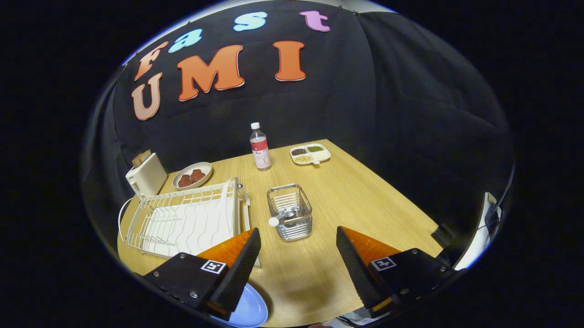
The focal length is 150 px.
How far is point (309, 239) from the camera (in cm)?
28.5
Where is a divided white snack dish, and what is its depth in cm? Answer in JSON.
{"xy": [310, 154], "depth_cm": 58.7}
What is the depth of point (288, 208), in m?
0.328
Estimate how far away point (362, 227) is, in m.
0.293
